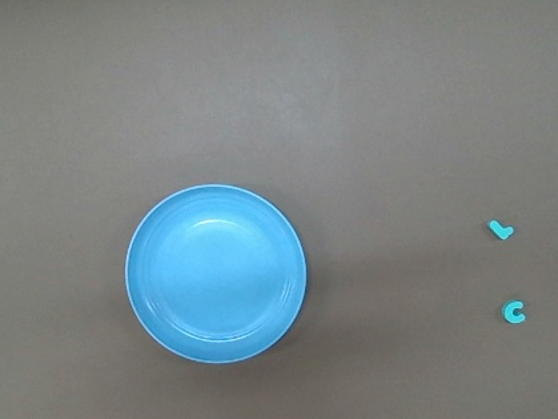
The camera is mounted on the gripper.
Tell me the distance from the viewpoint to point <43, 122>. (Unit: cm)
56.7 cm

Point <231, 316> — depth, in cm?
57.3 cm

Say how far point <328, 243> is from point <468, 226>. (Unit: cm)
15.5 cm

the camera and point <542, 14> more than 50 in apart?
no

